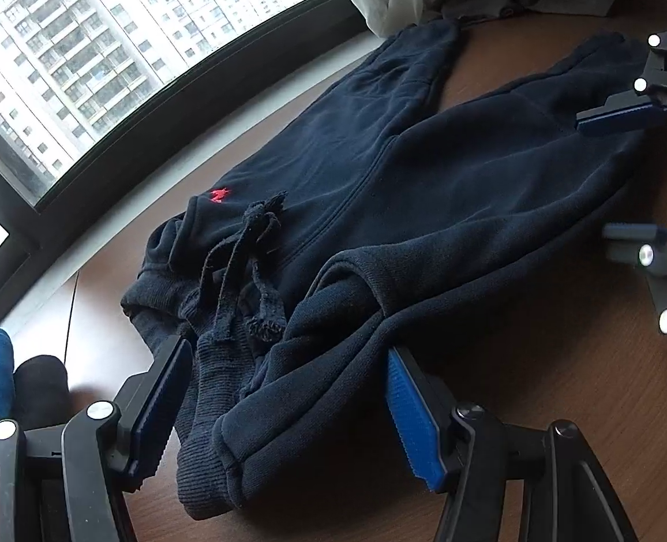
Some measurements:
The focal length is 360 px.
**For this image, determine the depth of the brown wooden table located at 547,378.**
roughly 0.12 metres

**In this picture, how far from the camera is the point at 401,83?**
roughly 0.31 metres

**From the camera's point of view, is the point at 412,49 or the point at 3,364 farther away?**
the point at 412,49

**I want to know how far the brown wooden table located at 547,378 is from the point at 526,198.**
roughly 0.09 metres

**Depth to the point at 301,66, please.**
roughly 0.53 metres

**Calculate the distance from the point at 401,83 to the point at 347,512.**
roughly 0.34 metres

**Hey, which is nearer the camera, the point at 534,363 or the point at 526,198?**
the point at 534,363

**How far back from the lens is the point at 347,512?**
roughly 0.12 metres

